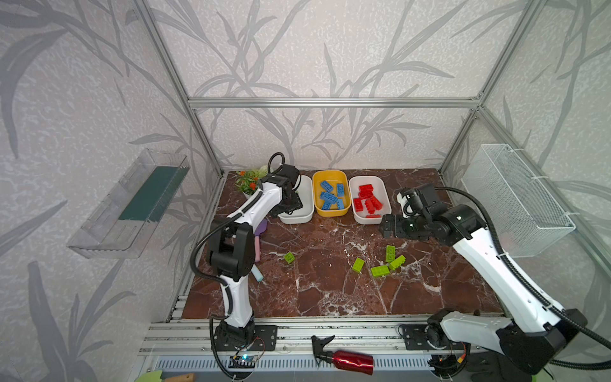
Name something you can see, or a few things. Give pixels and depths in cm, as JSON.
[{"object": "small green lego brick", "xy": [359, 264], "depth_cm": 90.1}, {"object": "white wire mesh basket", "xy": [539, 226], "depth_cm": 59.8}, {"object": "red spray bottle", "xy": [339, 359], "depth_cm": 68.0}]
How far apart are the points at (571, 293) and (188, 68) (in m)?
1.403
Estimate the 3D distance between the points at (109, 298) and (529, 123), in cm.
136.5
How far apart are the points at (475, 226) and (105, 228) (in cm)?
89.4
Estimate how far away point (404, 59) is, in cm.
85.8
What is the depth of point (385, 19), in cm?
76.5
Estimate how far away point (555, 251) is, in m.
0.684
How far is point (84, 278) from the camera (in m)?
0.567
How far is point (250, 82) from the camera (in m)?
0.913
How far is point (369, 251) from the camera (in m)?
0.947
